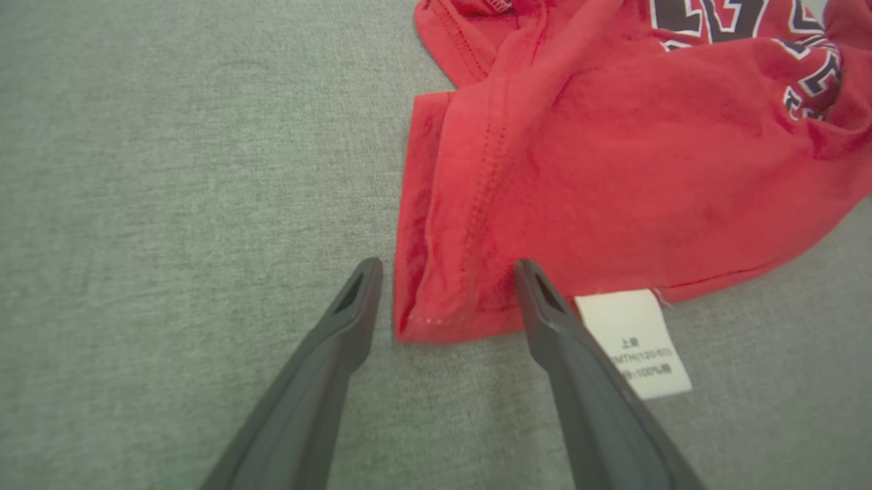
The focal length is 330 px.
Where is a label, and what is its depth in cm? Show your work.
Position in the image: (622, 315)
Edge pixels: (613, 293), (655, 397)
Apparent span = sqrt((655 - 613)^2 + (397 - 293)^2) = 112 px
Physical span ≈ 3.2 cm
Depth = focal length * physical span / apparent span = 330 * 3.2 / 112 = 9.4 cm
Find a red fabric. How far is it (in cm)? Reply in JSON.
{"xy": [634, 162], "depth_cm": 13.2}
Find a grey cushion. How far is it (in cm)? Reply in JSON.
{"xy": [204, 116], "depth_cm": 11.7}
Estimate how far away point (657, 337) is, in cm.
9.8
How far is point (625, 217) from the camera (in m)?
0.121
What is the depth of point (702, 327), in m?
0.120
